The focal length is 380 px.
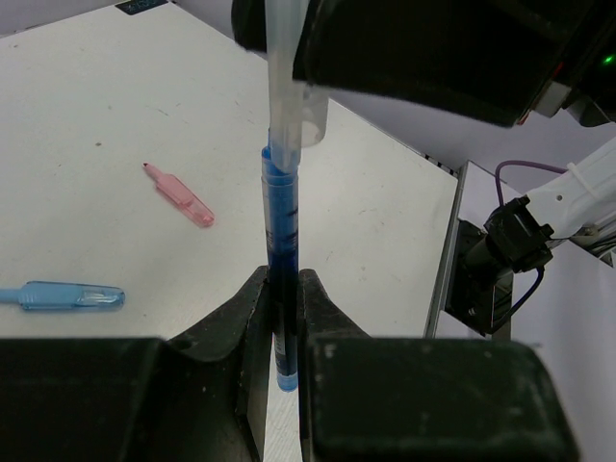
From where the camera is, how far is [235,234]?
47.1 centimetres

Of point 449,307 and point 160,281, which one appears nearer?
point 160,281

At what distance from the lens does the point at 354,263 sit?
514 mm

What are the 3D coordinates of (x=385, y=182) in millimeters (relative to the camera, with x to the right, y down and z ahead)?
(144, -88, 642)

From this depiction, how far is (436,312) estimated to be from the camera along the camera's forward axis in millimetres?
513

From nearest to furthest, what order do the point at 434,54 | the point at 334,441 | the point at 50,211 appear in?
1. the point at 334,441
2. the point at 434,54
3. the point at 50,211

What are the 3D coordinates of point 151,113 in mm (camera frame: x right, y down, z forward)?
(-214, -174, 539)

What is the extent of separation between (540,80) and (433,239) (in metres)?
0.53

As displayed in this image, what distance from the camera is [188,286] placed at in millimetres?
409

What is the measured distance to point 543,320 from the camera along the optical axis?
23.25 inches

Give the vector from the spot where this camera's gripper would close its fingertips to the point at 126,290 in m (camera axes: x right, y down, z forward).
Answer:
(-0.172, 0.040, 0.234)

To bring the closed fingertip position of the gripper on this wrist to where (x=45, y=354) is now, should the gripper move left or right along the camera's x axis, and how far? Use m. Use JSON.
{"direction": "left", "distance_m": 0.018}

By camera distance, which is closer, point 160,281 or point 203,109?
point 160,281

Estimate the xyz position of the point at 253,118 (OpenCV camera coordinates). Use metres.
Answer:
(-0.077, -0.188, 0.613)

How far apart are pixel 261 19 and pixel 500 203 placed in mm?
618

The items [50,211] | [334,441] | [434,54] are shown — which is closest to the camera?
[334,441]

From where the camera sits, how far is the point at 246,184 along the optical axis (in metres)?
0.53

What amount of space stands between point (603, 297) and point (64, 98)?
93.5 cm

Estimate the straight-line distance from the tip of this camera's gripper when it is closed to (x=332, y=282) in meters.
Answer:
0.34

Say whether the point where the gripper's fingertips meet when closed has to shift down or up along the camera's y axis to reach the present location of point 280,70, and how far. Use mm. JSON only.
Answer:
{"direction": "up", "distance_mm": 45}

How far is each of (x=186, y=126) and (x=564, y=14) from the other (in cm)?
52.2

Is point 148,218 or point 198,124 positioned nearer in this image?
point 148,218

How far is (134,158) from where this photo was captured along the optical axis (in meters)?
0.48

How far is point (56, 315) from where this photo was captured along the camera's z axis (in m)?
0.35

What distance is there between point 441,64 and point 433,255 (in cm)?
53.4

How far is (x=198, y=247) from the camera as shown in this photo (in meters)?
0.44

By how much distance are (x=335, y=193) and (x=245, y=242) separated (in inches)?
7.03
